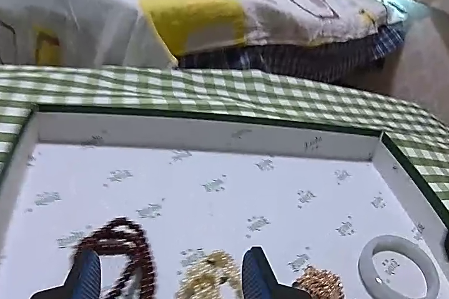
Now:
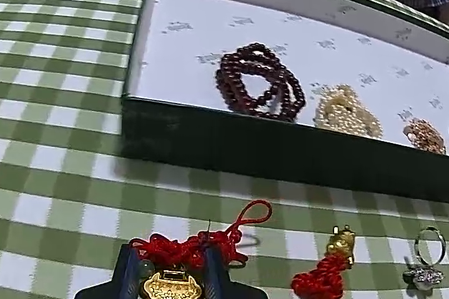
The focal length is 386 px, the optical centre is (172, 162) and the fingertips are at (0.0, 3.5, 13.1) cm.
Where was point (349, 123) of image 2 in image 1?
out of view
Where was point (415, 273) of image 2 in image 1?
out of view
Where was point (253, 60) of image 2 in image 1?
[114, 238]
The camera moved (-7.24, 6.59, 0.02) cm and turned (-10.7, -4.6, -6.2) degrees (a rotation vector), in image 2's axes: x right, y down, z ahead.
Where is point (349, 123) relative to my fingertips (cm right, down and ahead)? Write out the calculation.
In image 1: out of view, so can't triangulate
Depth ≈ 21.4 cm
Right of the camera ≈ 10.6 cm
Down from the camera ≈ -2.3 cm
From the fingertips = (right, down, depth) − fingertips = (10.6, -2.3, 21.4) − (0.0, 3.5, 13.1) = (10.6, -5.8, 8.3) cm
Would closing now pinch that exact spot? no
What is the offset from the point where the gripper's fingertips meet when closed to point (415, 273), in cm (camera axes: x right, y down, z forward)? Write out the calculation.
In image 1: out of view, so can't triangulate
Depth ≈ 14.9 cm
Right of the camera ≈ 11.4 cm
Down from the camera ≈ 5.2 cm
From the fingertips = (right, down, depth) − fingertips = (11.4, 5.2, 14.9) − (0.0, 3.5, 13.1) = (11.4, 1.7, 1.8) cm
Would closing now pinch that exact spot? no
